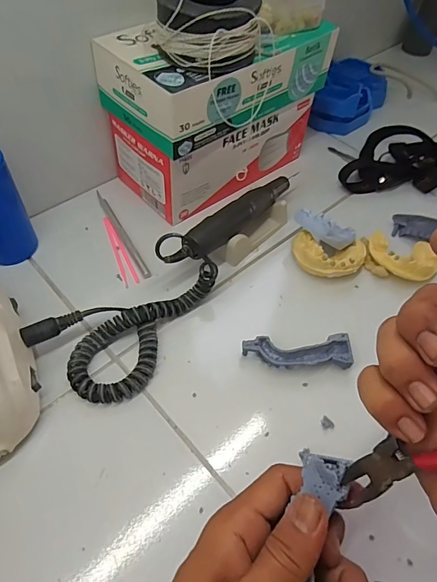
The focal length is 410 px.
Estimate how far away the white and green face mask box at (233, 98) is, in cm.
39.6
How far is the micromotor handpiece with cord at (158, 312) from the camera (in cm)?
37.5
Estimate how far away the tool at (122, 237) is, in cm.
42.7
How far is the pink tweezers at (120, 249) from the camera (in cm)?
41.5
